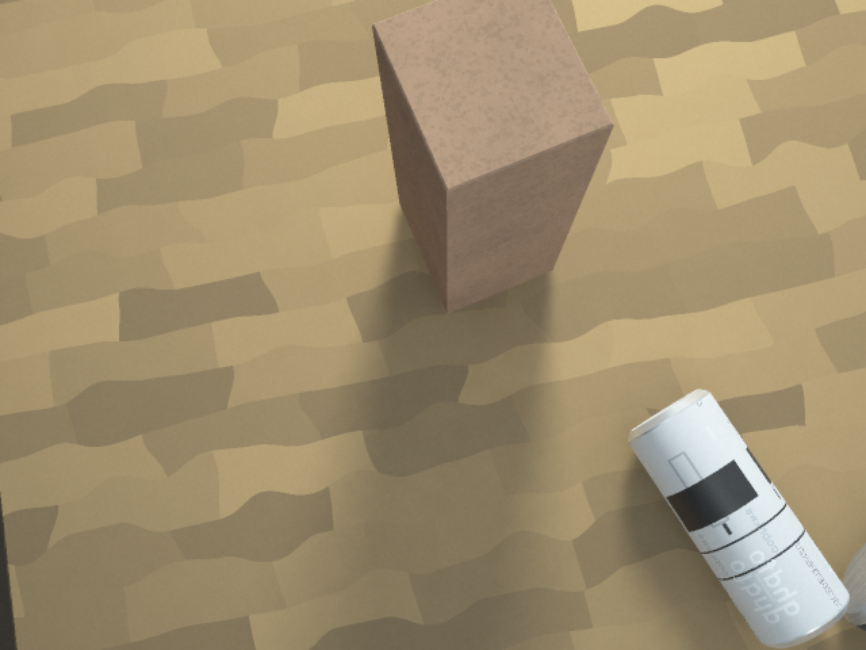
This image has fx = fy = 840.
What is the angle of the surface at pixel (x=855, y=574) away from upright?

0 deg.

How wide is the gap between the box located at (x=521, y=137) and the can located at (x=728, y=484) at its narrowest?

4.2 inches.

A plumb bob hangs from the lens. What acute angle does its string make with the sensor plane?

77 deg.

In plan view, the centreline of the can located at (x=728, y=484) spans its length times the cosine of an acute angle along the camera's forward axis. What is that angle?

27 deg.

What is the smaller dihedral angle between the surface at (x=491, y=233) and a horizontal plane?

90 deg.

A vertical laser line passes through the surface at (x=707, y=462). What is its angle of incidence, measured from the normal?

8 deg.

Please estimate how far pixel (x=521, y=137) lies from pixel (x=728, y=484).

8.9 inches.

